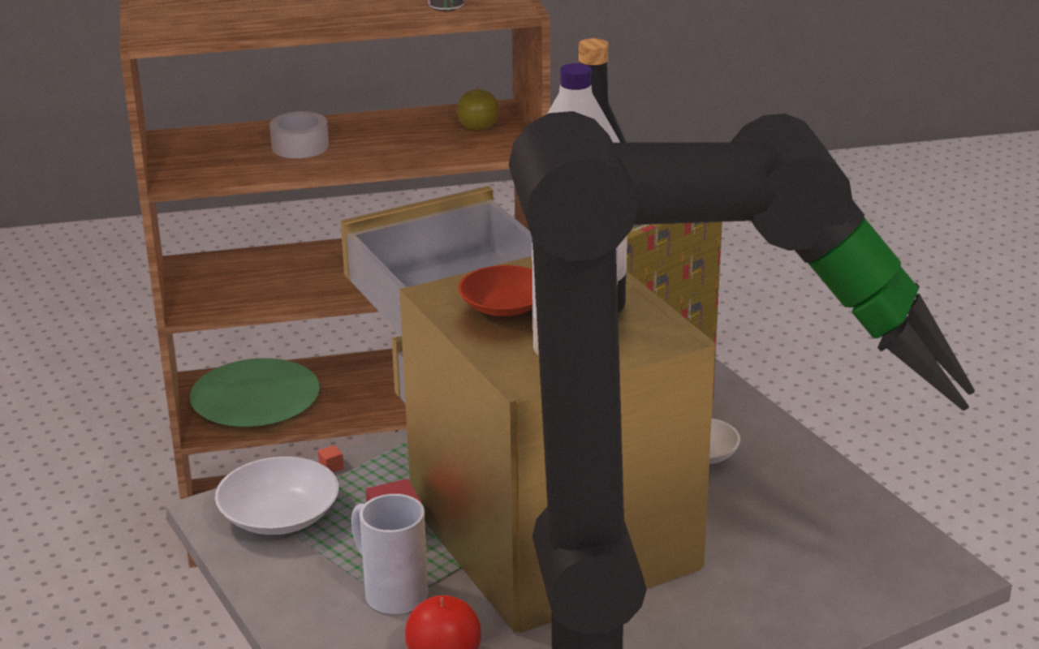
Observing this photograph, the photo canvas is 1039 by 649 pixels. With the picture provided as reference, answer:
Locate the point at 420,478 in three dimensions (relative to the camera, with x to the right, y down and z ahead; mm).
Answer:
(-117, 181, 2048)

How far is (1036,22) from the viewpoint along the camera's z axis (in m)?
5.103

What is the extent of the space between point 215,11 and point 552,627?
1715 millimetres

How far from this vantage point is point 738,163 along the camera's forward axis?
1.554 metres

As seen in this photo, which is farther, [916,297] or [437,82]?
[437,82]

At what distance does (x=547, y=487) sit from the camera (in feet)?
5.392

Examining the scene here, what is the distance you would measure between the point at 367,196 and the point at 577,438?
3.433 m

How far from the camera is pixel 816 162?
1569 mm

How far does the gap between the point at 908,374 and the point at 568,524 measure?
8.511ft

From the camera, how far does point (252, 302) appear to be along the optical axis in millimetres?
3282

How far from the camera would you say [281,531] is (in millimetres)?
2017

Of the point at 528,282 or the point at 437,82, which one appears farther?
the point at 437,82

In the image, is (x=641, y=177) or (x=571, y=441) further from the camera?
(x=571, y=441)

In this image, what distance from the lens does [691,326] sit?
187.3 cm

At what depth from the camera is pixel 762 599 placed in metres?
1.941

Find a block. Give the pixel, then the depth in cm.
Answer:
[331,458], 215.5 cm

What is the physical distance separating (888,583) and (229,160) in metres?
1.663

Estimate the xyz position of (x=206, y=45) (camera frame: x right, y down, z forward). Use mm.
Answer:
(-531, -474, 2956)
